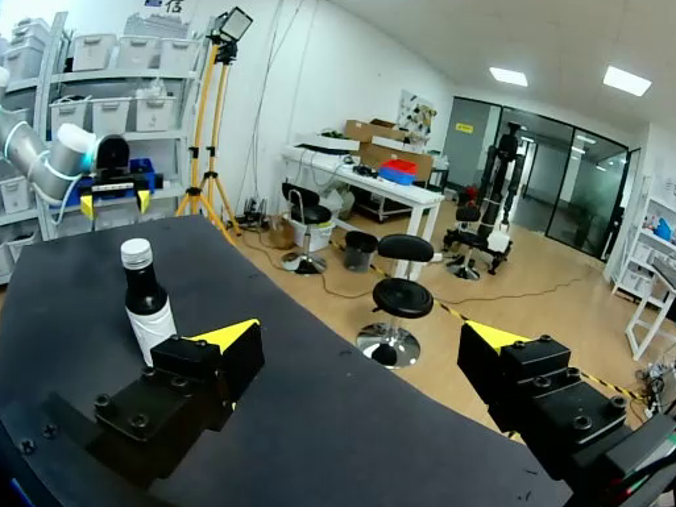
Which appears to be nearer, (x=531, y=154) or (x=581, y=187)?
(x=581, y=187)

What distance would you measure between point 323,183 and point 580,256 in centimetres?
465.4

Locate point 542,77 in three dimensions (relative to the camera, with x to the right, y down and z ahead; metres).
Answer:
(2.922, -2.524, 2.587)

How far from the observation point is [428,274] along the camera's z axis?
247.4cm

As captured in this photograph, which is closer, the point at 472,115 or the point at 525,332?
the point at 525,332

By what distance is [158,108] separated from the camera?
1.348 m

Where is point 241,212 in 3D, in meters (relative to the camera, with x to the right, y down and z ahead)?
(-1.011, -0.411, 2.768)

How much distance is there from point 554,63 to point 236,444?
4.149 meters

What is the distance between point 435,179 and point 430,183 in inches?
5.44

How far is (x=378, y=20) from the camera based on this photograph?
253.9cm

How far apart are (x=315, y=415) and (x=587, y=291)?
3726 mm

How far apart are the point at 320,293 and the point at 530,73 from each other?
4.122 meters

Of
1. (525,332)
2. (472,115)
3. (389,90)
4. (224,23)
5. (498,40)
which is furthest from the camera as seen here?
(472,115)

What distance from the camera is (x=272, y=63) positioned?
2.205m

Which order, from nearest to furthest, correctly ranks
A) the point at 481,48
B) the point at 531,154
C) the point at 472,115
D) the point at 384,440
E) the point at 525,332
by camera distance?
the point at 384,440 < the point at 525,332 < the point at 481,48 < the point at 531,154 < the point at 472,115

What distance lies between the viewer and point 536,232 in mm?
4463

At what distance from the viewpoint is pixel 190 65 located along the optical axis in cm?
138.2

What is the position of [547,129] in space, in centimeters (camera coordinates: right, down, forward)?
(397.0, -231.0, 379.0)

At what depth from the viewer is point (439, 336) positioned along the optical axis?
5.500 ft

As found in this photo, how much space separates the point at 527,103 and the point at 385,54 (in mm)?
3143

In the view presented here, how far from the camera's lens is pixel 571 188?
12.330 feet

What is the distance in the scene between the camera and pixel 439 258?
2770 mm

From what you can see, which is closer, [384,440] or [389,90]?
[384,440]
